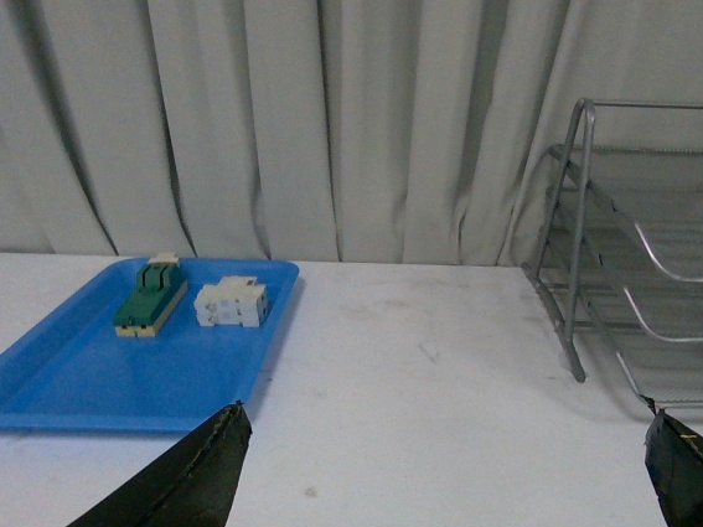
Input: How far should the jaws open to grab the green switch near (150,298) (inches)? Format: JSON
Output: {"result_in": 2.0}
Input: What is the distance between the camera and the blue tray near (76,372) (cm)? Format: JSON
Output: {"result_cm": 51.8}
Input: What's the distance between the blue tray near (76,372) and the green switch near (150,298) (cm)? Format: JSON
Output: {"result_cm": 11.3}
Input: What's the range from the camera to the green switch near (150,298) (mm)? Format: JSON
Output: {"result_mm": 582}
